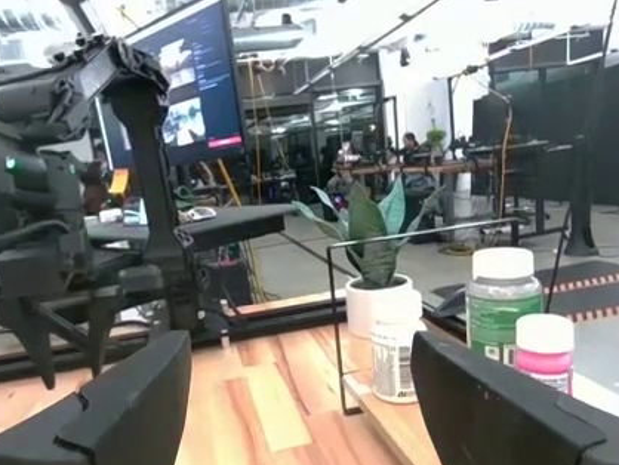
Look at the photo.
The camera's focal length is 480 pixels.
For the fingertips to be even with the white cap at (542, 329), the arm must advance 21.7 cm.
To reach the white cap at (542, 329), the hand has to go right.
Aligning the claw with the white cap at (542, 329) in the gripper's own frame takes 19.7 cm right and 11.2 cm down.
